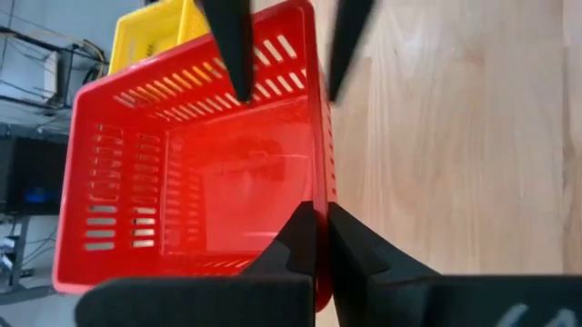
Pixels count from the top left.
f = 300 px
If this photo were rotated 180 degrees, which side would the top red perforated plastic basket at [196, 166] be on, left or right?
right

Is the horizontal gap from the top red perforated plastic basket at [196, 166] to the right edge bigger than half the image width?
yes

